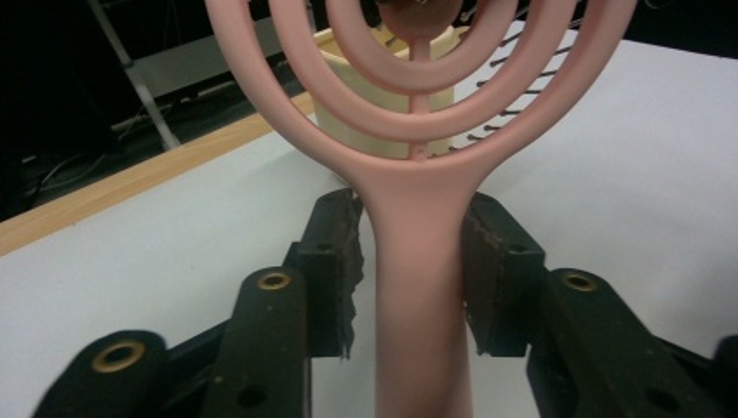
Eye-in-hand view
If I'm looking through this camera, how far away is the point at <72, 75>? ~128.1 cm
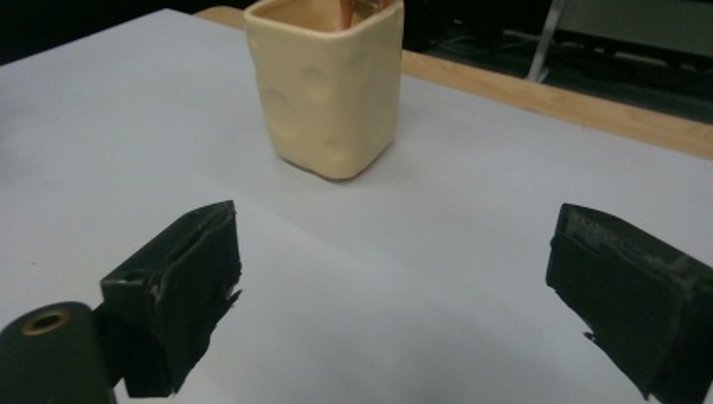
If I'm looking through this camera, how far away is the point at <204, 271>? ~7.3 cm
